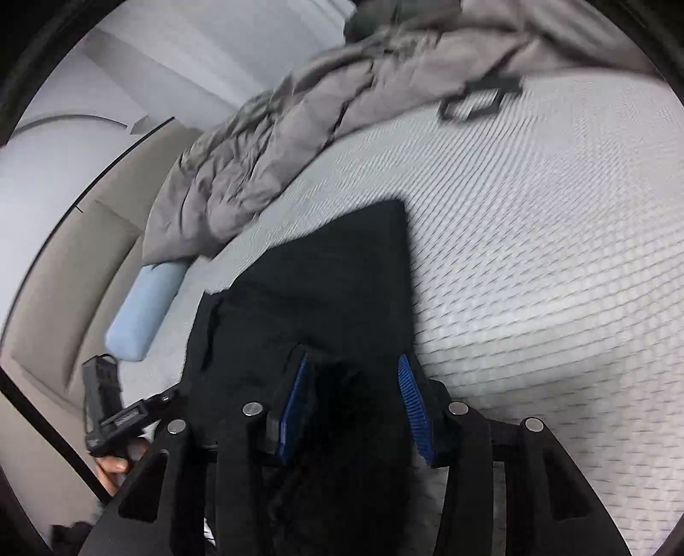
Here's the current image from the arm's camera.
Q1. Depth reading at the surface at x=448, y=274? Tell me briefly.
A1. Estimated at 17.6 centimeters.

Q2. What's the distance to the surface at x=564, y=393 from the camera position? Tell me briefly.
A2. About 9.5 centimeters from the camera.

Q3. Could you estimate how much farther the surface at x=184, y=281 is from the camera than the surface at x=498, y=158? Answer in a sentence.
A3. I'd say 52.8 centimeters.

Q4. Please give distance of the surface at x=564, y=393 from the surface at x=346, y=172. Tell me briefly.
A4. Just about 40.2 centimeters.

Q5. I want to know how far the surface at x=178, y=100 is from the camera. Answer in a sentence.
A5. I'd say 119.1 centimeters.

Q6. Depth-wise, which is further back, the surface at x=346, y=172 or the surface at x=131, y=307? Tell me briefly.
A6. Farther: the surface at x=131, y=307

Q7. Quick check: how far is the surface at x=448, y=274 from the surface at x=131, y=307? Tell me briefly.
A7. Just about 96.0 centimeters.

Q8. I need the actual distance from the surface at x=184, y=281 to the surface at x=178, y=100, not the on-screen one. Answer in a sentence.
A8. My estimate is 159.5 centimeters.

